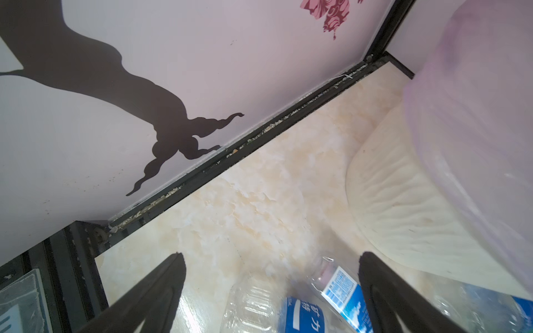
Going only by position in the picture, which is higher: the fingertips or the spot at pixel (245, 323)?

the fingertips

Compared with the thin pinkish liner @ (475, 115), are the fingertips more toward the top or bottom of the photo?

bottom

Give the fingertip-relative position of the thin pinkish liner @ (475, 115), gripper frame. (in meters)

right 0.119m / up 0.061m / forward 0.042m

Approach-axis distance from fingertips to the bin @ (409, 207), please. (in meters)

roughly 0.082m

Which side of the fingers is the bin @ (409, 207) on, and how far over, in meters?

right 0.141m

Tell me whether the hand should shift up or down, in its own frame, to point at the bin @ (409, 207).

down

